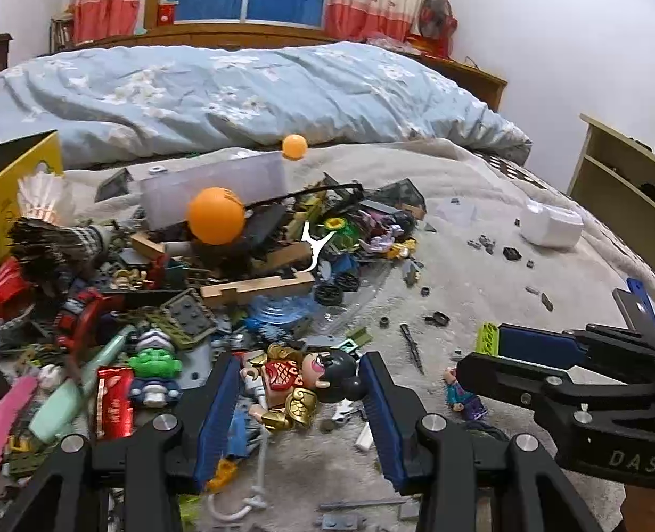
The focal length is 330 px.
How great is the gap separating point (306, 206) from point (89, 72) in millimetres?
670

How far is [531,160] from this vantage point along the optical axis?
5.339 ft

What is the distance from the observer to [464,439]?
7.0cm

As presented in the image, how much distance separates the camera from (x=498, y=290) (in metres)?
0.283

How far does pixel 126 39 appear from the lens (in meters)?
1.493

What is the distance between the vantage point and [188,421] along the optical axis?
0.076 meters

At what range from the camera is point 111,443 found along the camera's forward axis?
6.3cm

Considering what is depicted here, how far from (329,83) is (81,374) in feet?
2.225

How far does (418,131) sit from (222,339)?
61.2 cm

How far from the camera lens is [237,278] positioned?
0.211 meters

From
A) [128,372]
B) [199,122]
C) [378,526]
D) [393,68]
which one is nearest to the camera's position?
[378,526]

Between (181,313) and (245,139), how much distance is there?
0.408m

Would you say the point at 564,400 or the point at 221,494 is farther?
the point at 221,494

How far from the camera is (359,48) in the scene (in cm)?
83.6

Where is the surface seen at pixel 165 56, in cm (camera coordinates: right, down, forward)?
(-36.3, -49.6, 57.6)

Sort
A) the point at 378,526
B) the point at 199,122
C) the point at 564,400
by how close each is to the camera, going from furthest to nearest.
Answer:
the point at 199,122 → the point at 378,526 → the point at 564,400

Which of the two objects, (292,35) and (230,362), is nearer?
(230,362)

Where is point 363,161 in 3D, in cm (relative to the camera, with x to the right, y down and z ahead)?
(6.3, -17.4, 52.2)

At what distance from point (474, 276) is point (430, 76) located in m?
0.715

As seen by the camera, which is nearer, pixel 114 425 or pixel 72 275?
pixel 114 425

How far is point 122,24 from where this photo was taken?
1.446 m

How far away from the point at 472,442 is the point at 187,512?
12.7cm

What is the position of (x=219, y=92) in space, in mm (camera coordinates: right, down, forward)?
(-196, -329, 526)
